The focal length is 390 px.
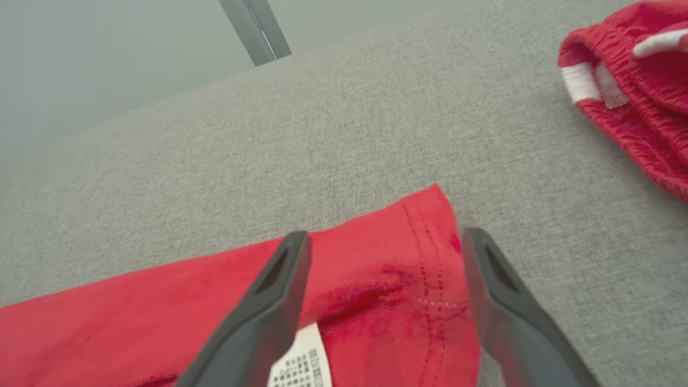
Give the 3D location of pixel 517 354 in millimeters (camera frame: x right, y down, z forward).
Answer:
(32, 29, 68)

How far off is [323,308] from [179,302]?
8.2 centimetres

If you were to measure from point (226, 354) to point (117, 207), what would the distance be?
24.4 centimetres

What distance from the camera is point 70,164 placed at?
14.66 inches

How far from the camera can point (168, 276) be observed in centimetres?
19.4

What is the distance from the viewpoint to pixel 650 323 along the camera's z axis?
0.118 meters

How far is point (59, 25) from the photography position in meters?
0.704

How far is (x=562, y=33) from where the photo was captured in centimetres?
24.6

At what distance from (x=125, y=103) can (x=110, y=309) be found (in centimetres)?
71.9

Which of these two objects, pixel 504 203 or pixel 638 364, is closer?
pixel 638 364

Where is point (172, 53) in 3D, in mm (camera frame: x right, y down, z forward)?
(-308, -252, 736)

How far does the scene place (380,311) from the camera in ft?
0.444

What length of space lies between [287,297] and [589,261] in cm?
11.5

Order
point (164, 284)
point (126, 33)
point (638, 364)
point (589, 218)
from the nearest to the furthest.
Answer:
point (638, 364) < point (589, 218) < point (164, 284) < point (126, 33)

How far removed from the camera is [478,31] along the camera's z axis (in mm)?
285

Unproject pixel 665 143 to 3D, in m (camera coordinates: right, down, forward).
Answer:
(0.135, -0.021, 0.155)

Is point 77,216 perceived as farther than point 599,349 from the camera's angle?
Yes

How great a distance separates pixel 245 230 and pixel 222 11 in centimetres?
59.9

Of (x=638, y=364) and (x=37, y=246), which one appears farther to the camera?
(x=37, y=246)

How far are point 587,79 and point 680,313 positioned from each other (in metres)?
0.112

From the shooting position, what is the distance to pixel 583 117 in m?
0.187

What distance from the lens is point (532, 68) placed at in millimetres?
228

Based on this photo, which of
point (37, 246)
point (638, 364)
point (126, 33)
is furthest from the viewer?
point (126, 33)
